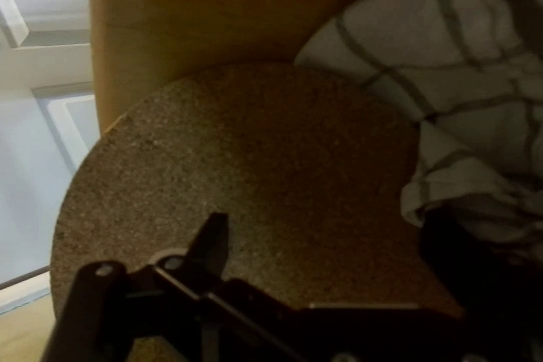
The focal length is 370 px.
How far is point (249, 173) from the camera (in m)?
0.157
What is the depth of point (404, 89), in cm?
14.8
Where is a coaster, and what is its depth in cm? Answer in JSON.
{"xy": [279, 181], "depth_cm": 15.6}
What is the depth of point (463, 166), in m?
0.136
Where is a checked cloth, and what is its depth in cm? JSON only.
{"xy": [475, 85], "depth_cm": 13.3}
